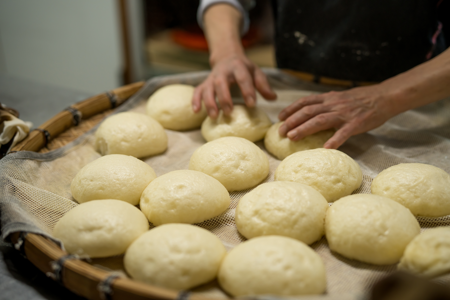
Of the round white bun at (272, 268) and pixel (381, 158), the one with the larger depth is pixel (381, 158).
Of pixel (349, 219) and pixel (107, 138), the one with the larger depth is pixel (107, 138).
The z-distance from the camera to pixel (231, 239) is fifty-seven centimetres.
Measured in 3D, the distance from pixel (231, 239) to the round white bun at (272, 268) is ten centimetres.
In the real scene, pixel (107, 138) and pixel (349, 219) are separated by thirty-five centimetres, point to point.
